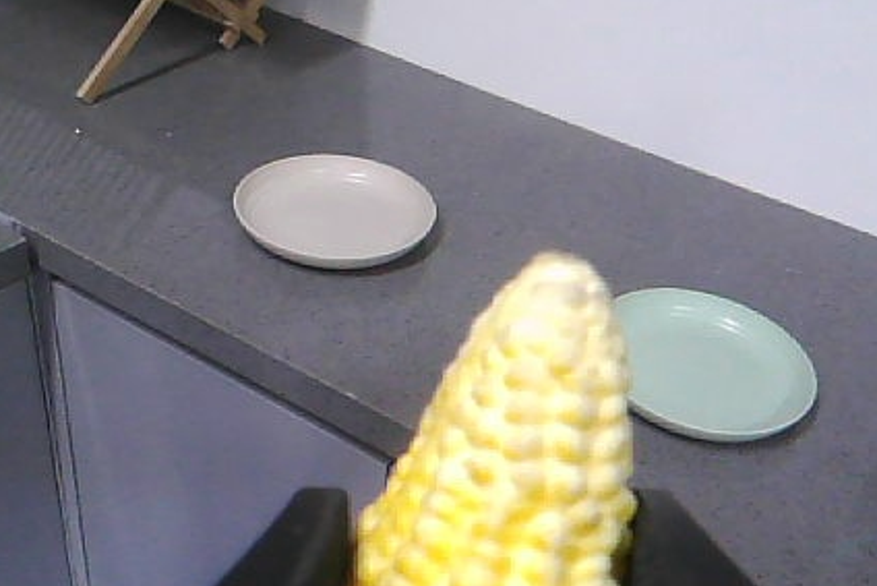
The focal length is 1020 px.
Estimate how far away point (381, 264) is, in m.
0.981
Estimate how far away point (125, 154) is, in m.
1.080
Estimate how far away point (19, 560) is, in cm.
114.0
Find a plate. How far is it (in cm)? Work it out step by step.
Pixel: (329, 212)
Edges: (234, 211), (435, 211)
Size in pixels = 435 - 234 = 201 px
True size ~ 19.6 cm
Depth = focal length * true size / size in pixels = 1020 * 19.6 / 201 = 99.5 cm
